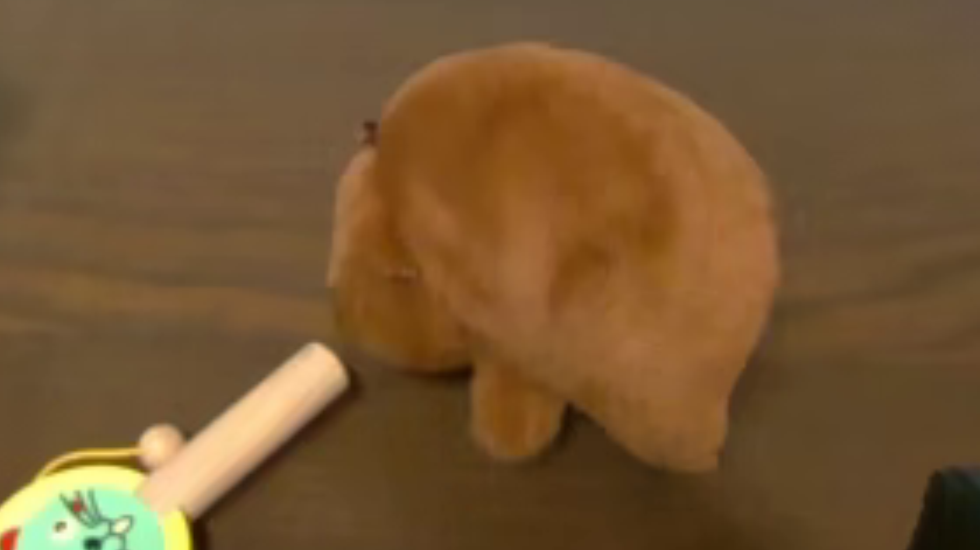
<question>What is the distance between the camera and the plush at pixel 558,236 (centimetres)?</question>
<answer>24.5</answer>
<question>Is the plush at pixel 558,236 small enough across to fit a 20 cm opening? True or false?</question>
<answer>true</answer>
